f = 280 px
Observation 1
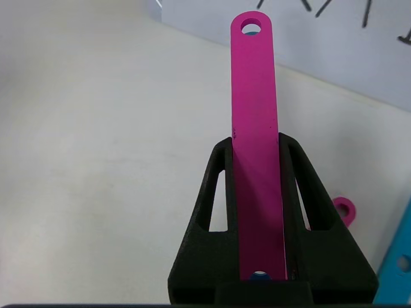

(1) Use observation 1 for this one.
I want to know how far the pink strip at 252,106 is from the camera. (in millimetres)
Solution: 125 mm
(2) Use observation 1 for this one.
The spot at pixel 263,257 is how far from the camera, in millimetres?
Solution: 116 mm
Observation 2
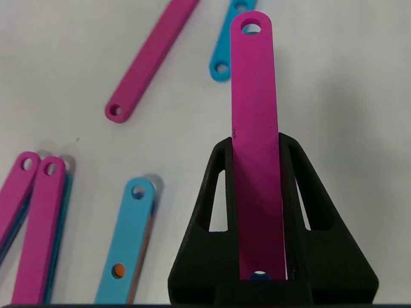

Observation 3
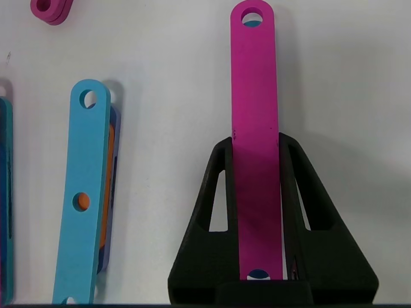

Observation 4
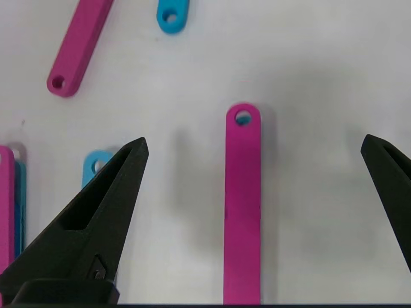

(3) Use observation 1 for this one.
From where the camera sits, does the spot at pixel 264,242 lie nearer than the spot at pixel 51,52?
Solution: yep
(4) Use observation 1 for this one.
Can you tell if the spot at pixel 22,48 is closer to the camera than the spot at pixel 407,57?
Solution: nope
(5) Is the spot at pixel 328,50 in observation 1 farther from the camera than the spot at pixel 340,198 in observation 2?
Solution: yep
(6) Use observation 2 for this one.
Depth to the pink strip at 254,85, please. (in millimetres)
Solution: 126 mm
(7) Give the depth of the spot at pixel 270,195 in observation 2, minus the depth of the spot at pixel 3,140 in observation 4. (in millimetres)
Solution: -82 mm
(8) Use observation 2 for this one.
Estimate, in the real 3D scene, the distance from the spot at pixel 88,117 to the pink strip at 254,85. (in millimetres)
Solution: 147 mm
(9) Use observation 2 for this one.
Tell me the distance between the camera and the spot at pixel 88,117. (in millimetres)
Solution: 223 mm
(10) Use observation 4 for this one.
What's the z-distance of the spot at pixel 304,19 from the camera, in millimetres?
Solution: 167 mm
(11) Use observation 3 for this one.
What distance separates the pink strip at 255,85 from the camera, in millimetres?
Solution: 122 mm
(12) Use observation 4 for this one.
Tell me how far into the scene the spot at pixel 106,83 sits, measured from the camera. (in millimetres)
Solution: 189 mm
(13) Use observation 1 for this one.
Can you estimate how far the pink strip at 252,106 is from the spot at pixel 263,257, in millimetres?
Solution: 66 mm
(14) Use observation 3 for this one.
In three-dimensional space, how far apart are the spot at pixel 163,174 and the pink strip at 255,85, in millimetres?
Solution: 62 mm
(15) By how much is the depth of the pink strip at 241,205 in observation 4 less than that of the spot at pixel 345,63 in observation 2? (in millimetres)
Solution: 35 mm
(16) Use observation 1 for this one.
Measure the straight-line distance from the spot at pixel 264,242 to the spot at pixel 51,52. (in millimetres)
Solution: 268 mm
